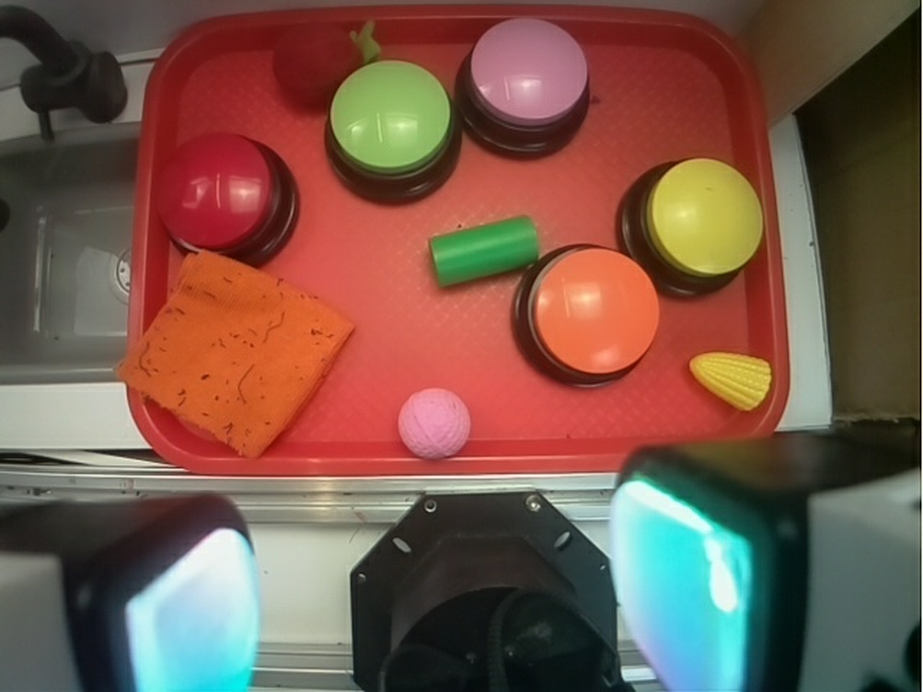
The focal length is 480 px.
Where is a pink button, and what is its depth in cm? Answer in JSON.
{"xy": [527, 72], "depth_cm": 27.0}
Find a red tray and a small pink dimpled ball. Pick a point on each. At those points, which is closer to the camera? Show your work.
Red tray: at (619, 144), depth ≈ 29.9 cm
Small pink dimpled ball: at (434, 421), depth ≈ 25.2 cm
Compare the depths: 25.2 < 29.9
Answer: small pink dimpled ball
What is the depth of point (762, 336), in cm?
28.9
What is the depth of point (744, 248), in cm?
26.7
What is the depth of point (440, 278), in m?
0.28
